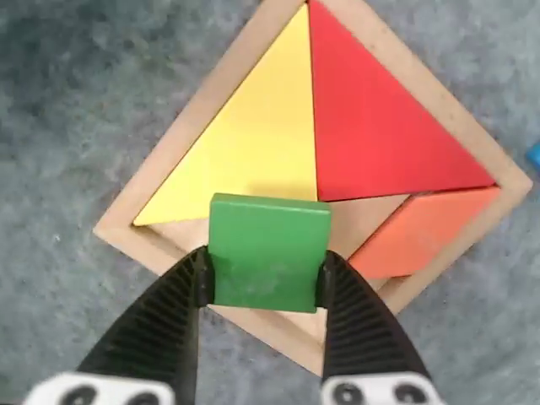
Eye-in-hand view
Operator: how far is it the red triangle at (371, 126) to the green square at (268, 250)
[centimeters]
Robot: 6.4
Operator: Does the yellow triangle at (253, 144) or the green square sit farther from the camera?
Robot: yellow triangle
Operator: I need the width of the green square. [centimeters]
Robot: 3.8
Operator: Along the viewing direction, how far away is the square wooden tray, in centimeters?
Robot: 14.2
